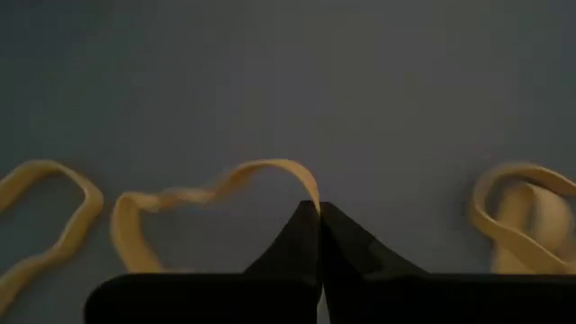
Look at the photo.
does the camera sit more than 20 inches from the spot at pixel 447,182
no
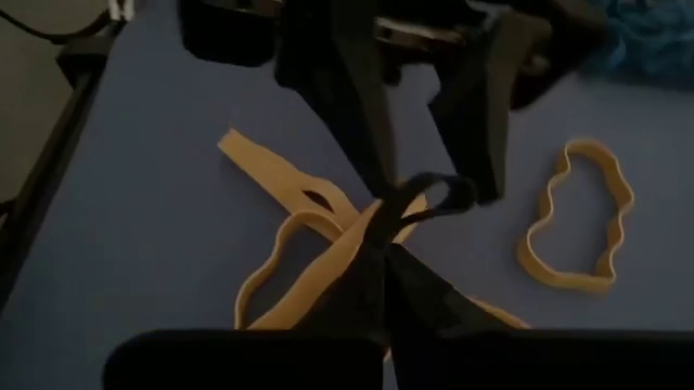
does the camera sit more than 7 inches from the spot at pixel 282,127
yes
